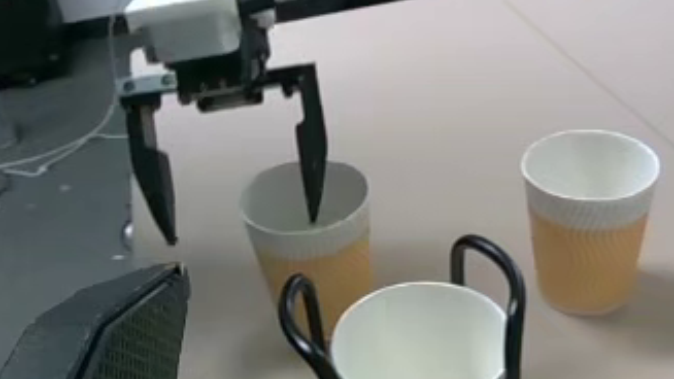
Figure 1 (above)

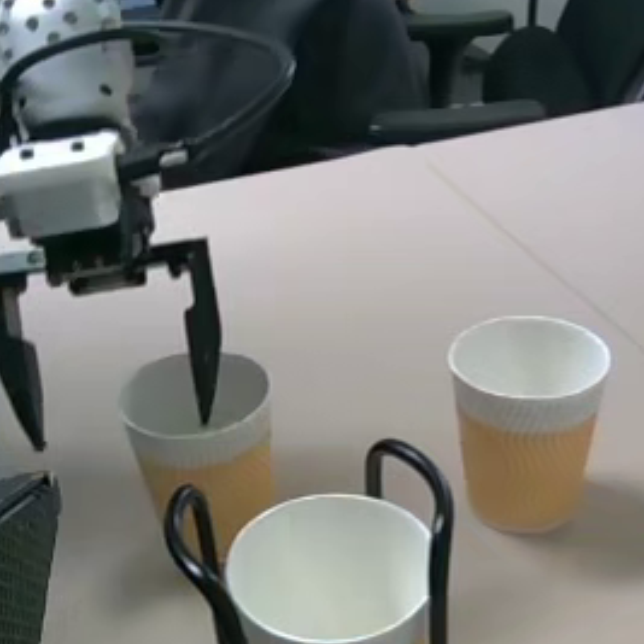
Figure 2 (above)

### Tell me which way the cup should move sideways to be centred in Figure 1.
Left.

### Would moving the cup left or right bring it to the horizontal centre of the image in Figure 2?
Left.

